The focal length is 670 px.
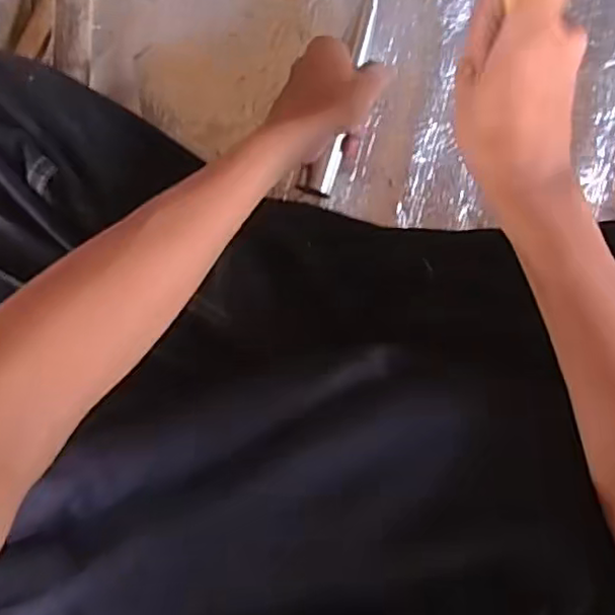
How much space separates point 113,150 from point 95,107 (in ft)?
0.111

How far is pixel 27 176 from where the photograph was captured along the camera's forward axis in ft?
1.281

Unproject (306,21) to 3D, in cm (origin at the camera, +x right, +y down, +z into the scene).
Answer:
(-0.1, -26.6, 58.1)

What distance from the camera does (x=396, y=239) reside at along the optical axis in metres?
0.496

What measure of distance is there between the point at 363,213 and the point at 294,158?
0.397ft

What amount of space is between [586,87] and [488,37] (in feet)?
0.835

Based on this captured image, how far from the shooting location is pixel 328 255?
487 mm

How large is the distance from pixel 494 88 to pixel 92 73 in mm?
367

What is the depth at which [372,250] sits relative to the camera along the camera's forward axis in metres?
0.493

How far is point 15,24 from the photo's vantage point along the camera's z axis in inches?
22.03

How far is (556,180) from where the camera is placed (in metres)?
0.375

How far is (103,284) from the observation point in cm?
35.1

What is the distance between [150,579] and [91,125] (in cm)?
26.7

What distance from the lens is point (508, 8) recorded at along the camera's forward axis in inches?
13.74

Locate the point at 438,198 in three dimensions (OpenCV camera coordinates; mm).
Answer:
(115, -99, 575)

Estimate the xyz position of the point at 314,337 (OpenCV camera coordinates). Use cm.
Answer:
(0.5, 1.7, 47.7)

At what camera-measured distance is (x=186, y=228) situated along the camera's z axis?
0.396 metres

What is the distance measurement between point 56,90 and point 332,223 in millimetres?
212
